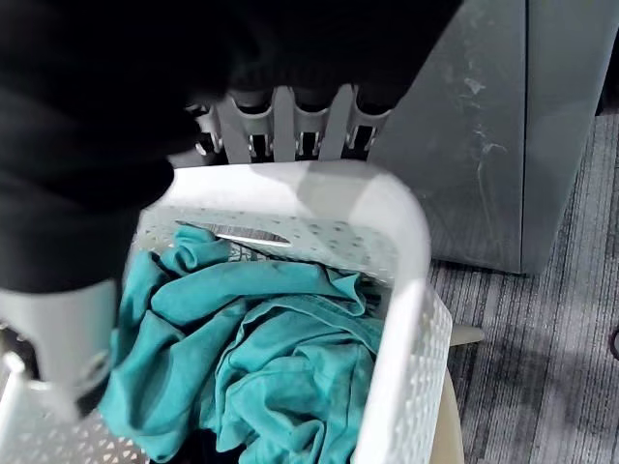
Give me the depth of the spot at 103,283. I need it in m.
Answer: 0.068
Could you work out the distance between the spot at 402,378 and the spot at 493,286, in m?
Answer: 0.553
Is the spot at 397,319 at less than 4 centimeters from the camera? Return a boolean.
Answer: False
